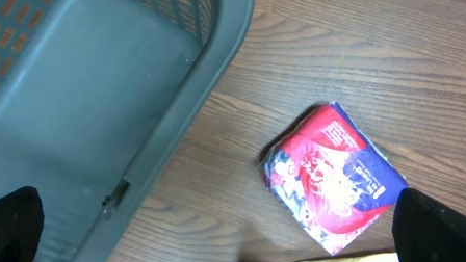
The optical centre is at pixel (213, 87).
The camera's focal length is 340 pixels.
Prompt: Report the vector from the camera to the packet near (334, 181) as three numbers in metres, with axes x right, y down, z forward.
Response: (0.136, 0.105, 0.376)

